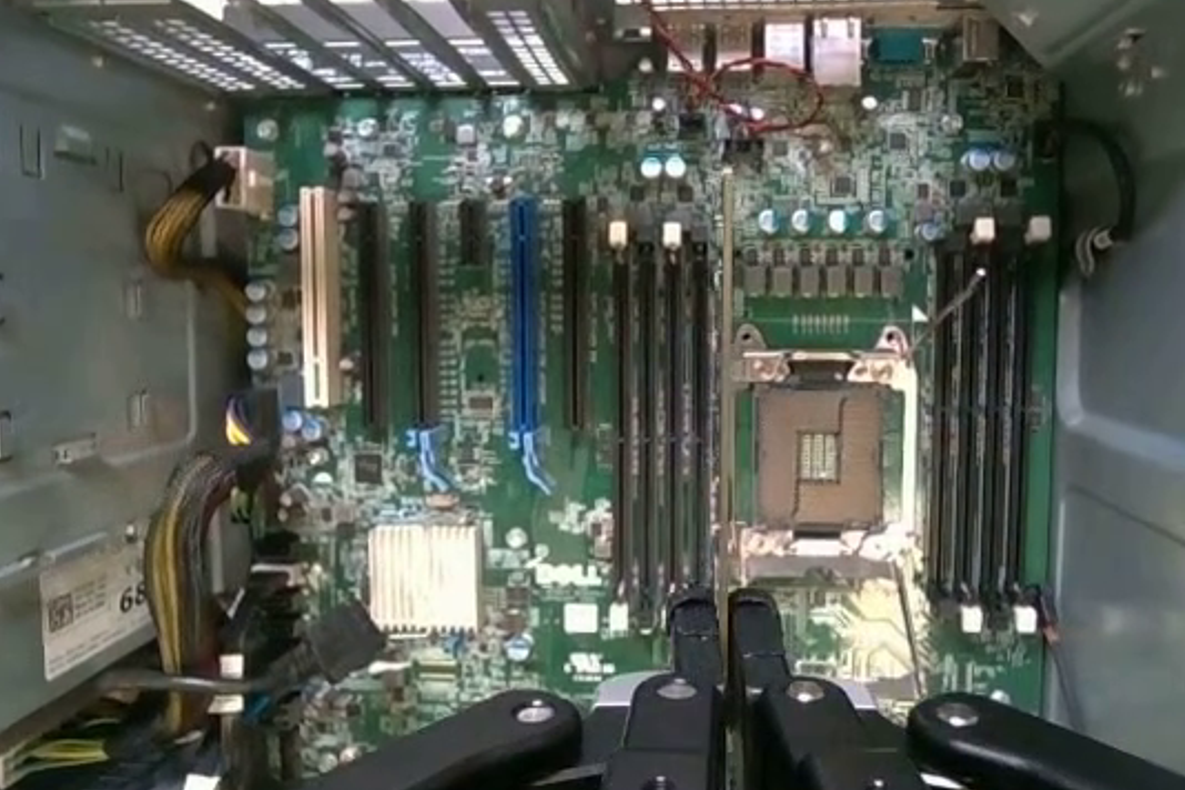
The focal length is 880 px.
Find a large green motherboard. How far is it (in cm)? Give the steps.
Location: (595, 296)
Edges: (285, 428), (1053, 363)
Apparent span = √((1053 - 285)² + (428 - 363)²) = 771 px
Actual span ≈ 30.5 cm
Distance = focal length · actual span / apparent span = 880 · 30.5 / 771 = 34.8 cm
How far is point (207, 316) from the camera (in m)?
0.339
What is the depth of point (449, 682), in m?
0.364
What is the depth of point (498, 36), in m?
0.271
